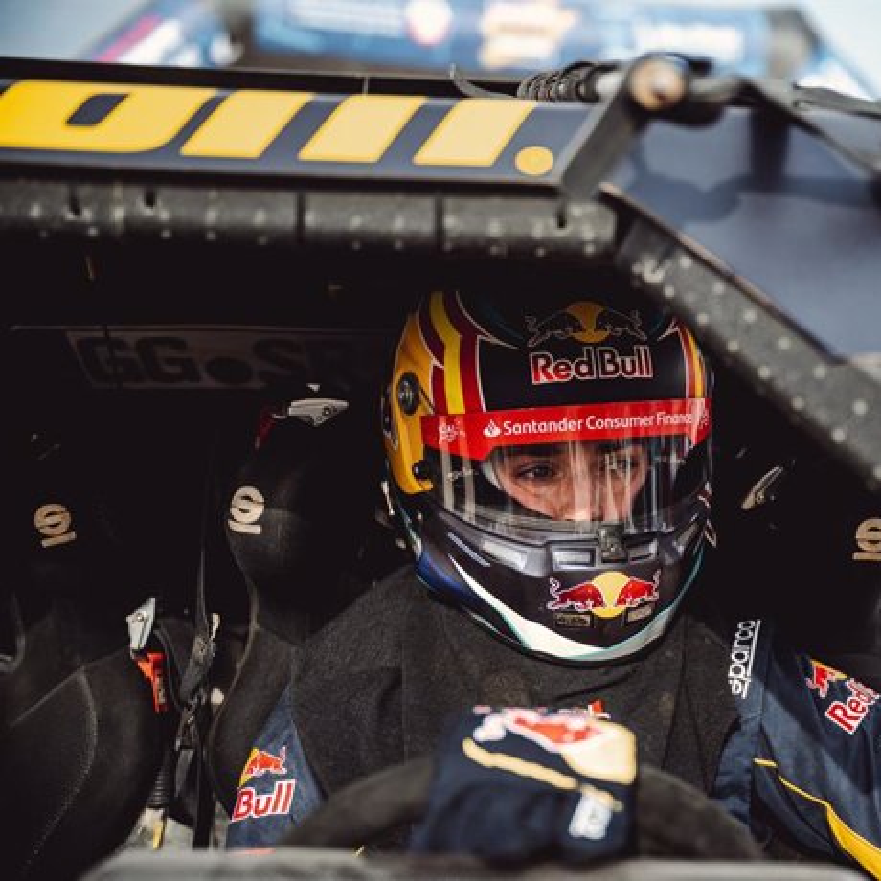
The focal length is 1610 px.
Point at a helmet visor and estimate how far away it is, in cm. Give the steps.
Location: (569, 464)
Edge pixels: (431, 472), (703, 456)
Apparent size = √((703 - 431)² + (472 - 456)²) = 272 px
Physical size ≈ 23.3 cm
Distance = focal length · physical size / apparent size = 1610 · 23.3 / 272 = 137.9 cm
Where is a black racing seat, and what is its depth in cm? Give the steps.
Location: (295, 554)
Edge pixels: (226, 807), (341, 401)
Apparent size = √((341 - 226)² + (807 - 401)²) = 422 px
Physical size ≈ 37.7 cm
Distance = focal length · physical size / apparent size = 1610 · 37.7 / 422 = 143.8 cm
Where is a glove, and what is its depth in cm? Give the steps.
Location: (533, 788)
Edge pixels: (429, 797), (636, 780)
Apparent size = √((636 - 429)² + (797 - 780)²) = 208 px
Physical size ≈ 11.9 cm
Distance = focal length · physical size / apparent size = 1610 · 11.9 / 208 = 92.1 cm
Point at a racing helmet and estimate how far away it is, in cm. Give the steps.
Location: (550, 466)
Edge pixels: (489, 297), (623, 657)
Apparent size = √((623 - 489)² + (657 - 297)²) = 384 px
Physical size ≈ 32.9 cm
Distance = focal length · physical size / apparent size = 1610 · 32.9 / 384 = 137.9 cm
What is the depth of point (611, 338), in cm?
139.3
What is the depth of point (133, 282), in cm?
147.3
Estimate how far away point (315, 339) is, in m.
1.552
